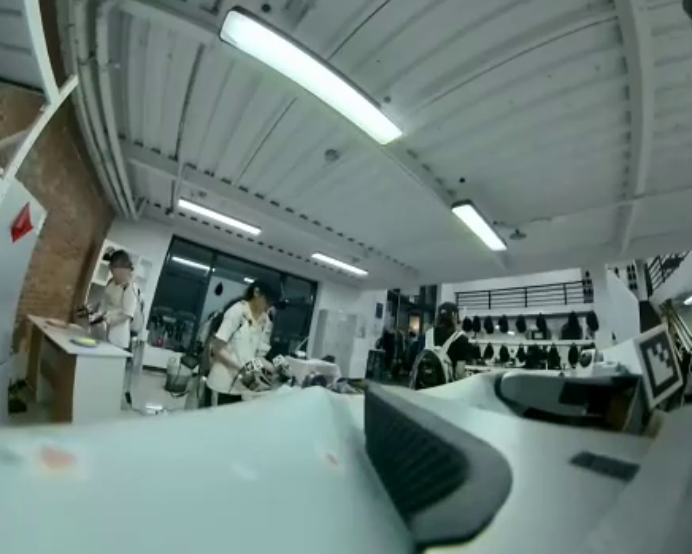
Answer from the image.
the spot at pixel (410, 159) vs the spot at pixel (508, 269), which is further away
spot at pixel (508, 269)

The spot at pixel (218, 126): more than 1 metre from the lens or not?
Yes.

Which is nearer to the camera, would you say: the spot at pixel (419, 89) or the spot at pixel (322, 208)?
spot at pixel (419, 89)

